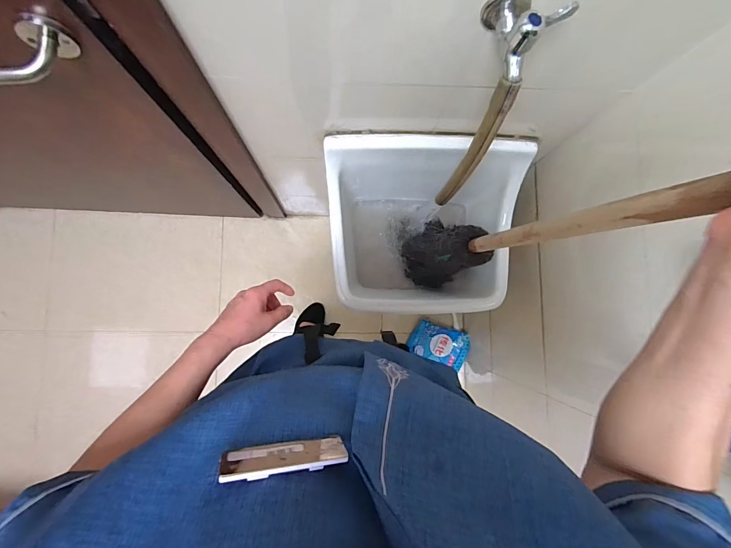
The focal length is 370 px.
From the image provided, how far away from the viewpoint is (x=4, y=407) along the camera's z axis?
1.173 m

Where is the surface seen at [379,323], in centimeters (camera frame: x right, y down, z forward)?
(5.0, 18.0, 132.9)

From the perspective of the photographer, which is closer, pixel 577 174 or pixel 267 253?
pixel 577 174

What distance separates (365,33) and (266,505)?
1177 millimetres

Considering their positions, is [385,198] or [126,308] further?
[126,308]

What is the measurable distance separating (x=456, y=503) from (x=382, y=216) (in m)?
0.886

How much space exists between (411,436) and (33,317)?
58.51 inches

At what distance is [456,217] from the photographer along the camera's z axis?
1.021 metres

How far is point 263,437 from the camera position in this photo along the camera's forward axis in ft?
0.731

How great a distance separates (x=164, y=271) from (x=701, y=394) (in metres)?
1.509

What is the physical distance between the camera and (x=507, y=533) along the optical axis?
0.638 ft

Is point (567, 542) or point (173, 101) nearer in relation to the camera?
point (567, 542)

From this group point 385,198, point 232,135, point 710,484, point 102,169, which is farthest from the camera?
point 102,169

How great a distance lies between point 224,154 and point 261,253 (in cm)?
57.1

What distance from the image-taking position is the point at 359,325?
1322mm

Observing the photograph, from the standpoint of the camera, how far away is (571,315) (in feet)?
2.667

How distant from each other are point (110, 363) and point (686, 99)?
5.546ft

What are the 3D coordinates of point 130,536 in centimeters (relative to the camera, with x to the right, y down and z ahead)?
(-11.4, 12.8, 17.8)

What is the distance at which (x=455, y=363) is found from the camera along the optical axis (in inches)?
51.70

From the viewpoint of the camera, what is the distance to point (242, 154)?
0.803 meters

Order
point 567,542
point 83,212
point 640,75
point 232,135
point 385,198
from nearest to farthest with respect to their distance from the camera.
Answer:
point 567,542 < point 640,75 < point 232,135 < point 385,198 < point 83,212

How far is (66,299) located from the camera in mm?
1268

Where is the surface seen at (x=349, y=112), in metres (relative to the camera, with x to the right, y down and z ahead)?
(-0.037, -0.382, 0.865)
